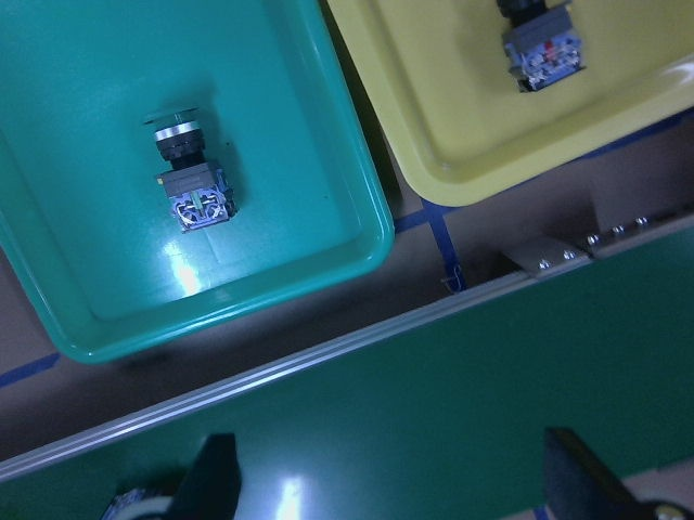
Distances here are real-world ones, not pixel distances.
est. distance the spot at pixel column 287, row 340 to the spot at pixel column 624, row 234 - 23.3 centimeters
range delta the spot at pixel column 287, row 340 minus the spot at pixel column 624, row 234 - 8.9 centimeters
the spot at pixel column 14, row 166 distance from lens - 34.1 centimeters
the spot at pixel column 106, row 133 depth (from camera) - 33.7 centimeters
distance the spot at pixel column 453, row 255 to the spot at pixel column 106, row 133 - 25.0 centimeters
